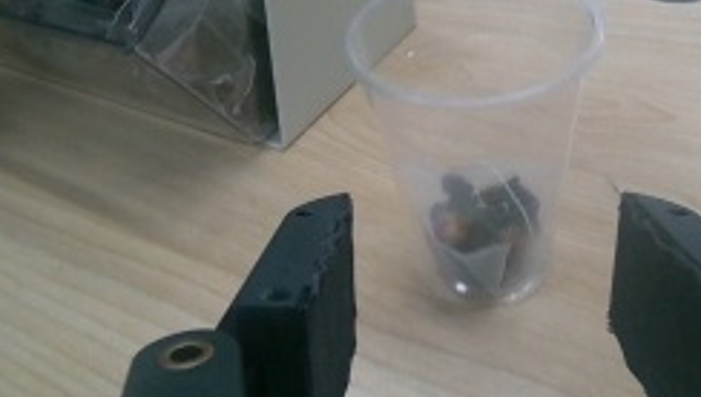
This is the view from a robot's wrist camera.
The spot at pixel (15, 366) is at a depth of nine inches.
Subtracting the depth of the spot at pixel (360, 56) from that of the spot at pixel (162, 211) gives four inches.
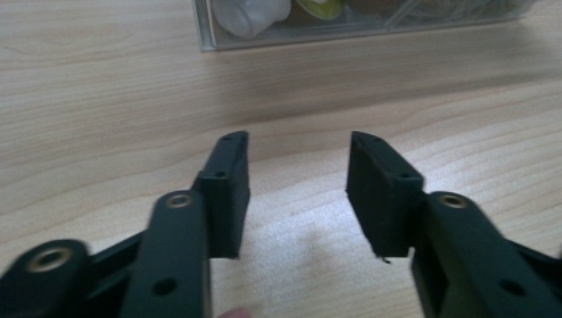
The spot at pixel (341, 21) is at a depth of eight inches.
